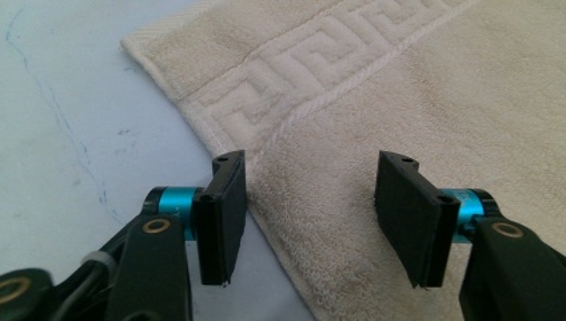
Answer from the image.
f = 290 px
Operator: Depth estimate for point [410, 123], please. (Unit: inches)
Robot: 4.9
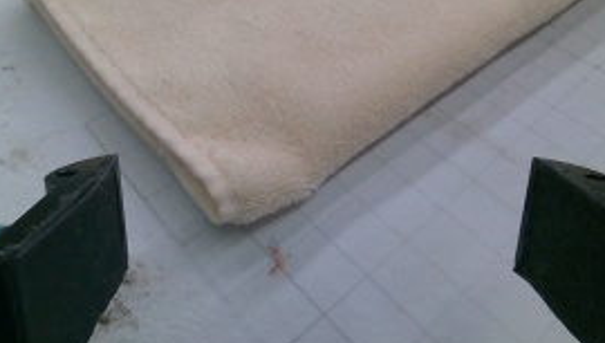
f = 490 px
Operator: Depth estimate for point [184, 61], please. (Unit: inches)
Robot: 7.2
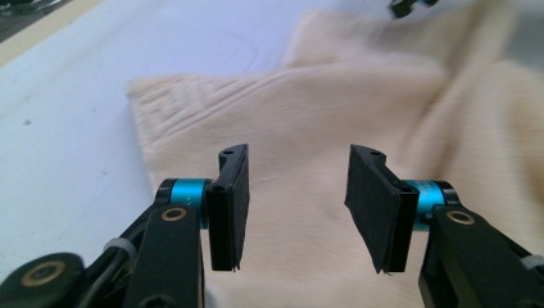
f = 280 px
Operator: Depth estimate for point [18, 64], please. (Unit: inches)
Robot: 11.3
